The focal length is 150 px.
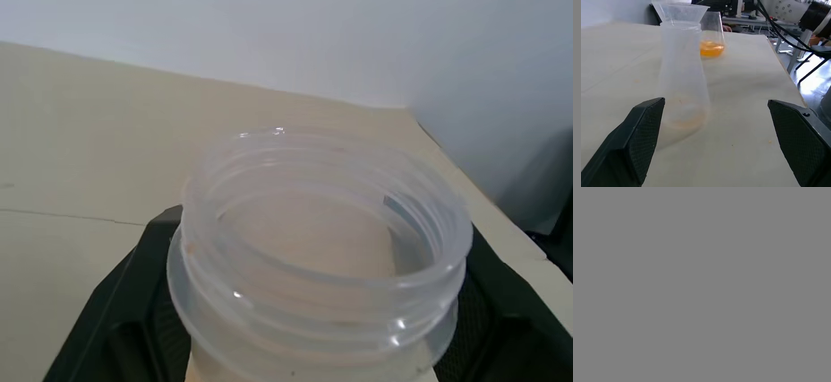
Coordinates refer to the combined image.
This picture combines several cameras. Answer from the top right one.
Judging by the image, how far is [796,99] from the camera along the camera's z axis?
30.5cm

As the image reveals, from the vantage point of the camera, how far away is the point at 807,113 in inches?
2.88

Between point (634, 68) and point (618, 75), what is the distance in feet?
0.158

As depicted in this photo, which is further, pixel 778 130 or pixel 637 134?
pixel 778 130

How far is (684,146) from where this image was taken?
197 millimetres

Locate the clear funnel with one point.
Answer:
[680,11]

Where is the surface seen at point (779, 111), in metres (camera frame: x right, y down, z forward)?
(0.044, 0.010, 0.091)

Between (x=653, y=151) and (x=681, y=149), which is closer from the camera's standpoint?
(x=653, y=151)

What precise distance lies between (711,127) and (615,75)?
261mm

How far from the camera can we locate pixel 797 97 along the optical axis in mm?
311

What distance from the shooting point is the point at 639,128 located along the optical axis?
0.065 m

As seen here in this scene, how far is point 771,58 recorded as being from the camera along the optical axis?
19.61 inches

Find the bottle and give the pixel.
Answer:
(682, 78)

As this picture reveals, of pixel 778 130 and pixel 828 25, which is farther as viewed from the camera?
pixel 828 25

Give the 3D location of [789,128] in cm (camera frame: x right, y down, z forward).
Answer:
(4.4, 1.8, 8.0)

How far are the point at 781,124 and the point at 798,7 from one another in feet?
1.100

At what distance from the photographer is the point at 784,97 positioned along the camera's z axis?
30.9 centimetres

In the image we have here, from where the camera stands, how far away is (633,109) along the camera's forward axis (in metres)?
0.076

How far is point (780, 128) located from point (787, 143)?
0.010 meters
